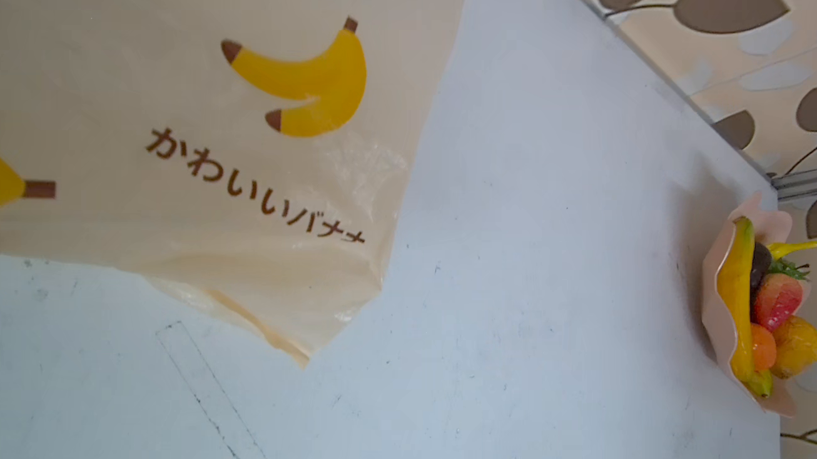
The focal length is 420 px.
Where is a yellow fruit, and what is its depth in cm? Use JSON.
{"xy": [798, 339], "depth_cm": 50.6}
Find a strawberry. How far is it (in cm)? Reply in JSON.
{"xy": [781, 292], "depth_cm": 50.5}
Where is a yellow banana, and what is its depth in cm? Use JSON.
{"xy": [326, 81], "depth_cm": 15.5}
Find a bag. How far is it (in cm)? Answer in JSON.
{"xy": [143, 79], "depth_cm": 13.2}
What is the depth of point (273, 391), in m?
0.244
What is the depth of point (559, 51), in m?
0.428
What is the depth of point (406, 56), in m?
0.179
